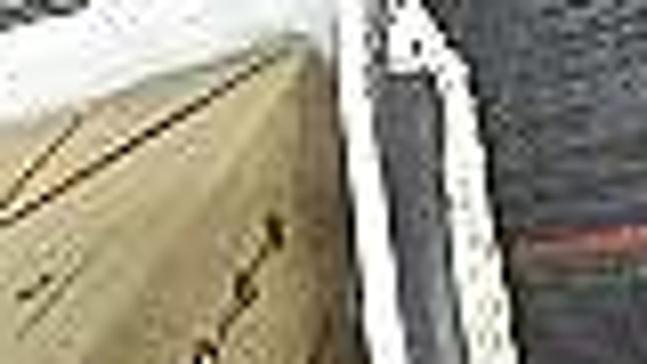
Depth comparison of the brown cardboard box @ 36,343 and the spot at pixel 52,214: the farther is the spot at pixel 52,214.
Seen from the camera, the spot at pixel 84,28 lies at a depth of 29 centimetres.
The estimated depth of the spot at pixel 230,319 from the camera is 20 centimetres.
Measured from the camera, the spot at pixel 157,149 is 26 centimetres away.
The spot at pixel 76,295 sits 18 centimetres from the camera.
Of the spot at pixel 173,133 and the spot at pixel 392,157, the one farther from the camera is the spot at pixel 173,133.
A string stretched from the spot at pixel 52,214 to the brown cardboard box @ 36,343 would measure 9 centimetres.
